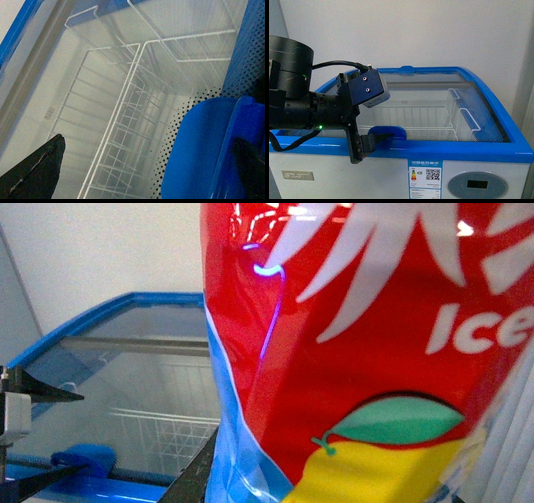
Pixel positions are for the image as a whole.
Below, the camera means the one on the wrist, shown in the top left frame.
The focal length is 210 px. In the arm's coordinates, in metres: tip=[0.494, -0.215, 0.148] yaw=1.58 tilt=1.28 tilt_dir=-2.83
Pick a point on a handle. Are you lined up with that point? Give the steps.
Handle: pixel (197, 159)
Spot straight below the gripper: (180, 159)
Error right in the image ≈ 0.011 m
Error up in the image ≈ -0.003 m
Image right, in the arm's axes = (cos(yaw), sin(yaw)) = (cos(1.58), sin(1.58)) = (-0.009, 1.000)
Image up, in the arm's axes = (-sin(yaw), cos(yaw)) = (-1.000, -0.009)
Move = error right * image right + error up * image up = 0.011 * (-0.009, 1.000) + (-0.003) * (-1.000, -0.009) = (0.003, 0.011) m
Goal = tip + move = (0.494, -0.215) + (0.003, 0.011) = (0.497, -0.204) m
Distance to move = sqrt(0.003^2 + 0.011^2) = 0.011 m
Lined up (within 0.02 m)? 0.011 < 0.02, so yes
